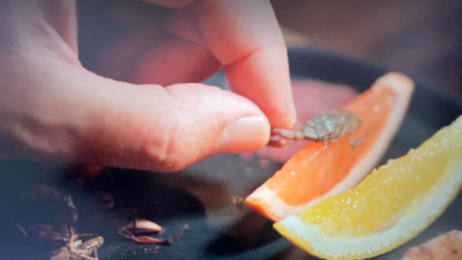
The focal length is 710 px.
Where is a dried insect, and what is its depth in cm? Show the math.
Pixel: (323, 129)
Opposite edges: (271, 134), (360, 123)
Span in the image = √((360 - 271)² + (134 - 123)²) = 90 px
Real span ≈ 2.9 cm
Depth = focal length × real span / span in the image = 710 × 2.9 / 90 = 22.9 cm
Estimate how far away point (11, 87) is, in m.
0.21
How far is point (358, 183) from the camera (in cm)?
23.3
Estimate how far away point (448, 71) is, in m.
0.23
